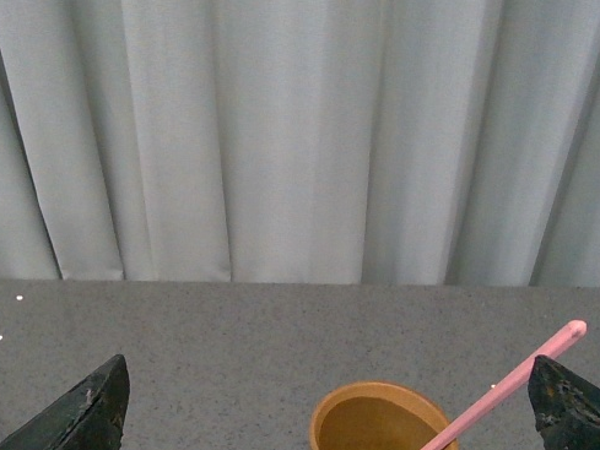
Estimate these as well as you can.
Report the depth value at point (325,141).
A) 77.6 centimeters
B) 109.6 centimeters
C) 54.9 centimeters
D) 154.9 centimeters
C)
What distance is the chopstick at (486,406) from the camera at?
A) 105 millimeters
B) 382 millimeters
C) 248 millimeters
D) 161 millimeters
C)
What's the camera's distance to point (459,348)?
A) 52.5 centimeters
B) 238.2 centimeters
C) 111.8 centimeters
A)
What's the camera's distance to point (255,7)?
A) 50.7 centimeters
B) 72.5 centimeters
A)
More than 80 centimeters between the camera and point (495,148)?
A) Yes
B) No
B)
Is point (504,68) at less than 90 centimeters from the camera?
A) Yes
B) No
A)
